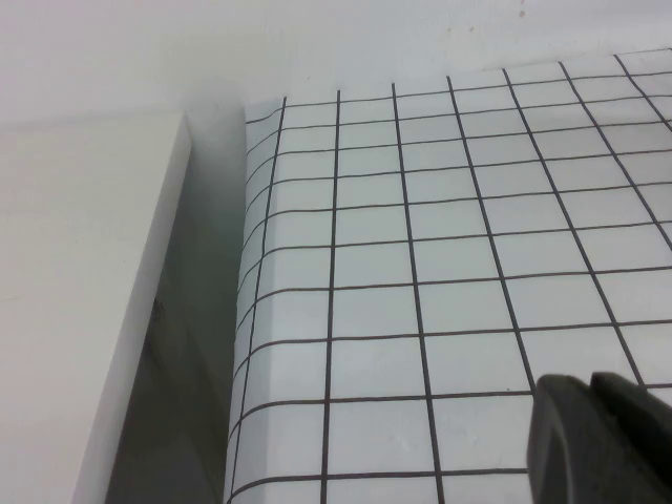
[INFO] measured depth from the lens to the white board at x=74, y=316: 15.1 inches.
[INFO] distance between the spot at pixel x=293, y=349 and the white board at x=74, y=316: 5.5 inches.
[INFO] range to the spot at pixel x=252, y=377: 13.5 inches.
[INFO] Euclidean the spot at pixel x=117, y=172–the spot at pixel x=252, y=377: 9.7 inches.
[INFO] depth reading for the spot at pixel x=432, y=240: 15.8 inches.
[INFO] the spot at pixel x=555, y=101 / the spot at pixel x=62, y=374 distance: 16.1 inches.
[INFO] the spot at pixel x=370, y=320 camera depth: 14.0 inches.
